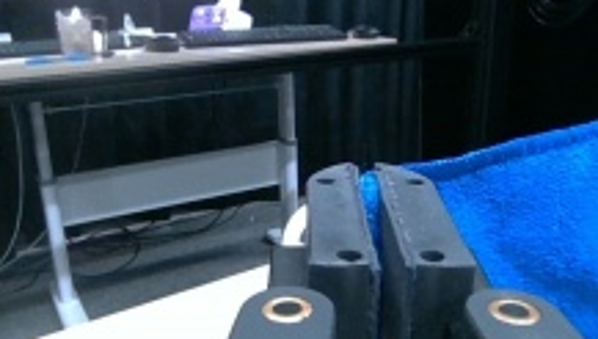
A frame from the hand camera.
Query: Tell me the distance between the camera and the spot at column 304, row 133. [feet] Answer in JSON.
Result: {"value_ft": 8.2}
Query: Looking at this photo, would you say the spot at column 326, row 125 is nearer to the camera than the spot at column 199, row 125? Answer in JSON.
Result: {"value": false}
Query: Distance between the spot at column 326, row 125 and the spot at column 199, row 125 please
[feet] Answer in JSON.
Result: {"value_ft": 1.9}
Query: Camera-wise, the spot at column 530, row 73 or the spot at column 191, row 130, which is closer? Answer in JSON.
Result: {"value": "spot at column 530, row 73"}
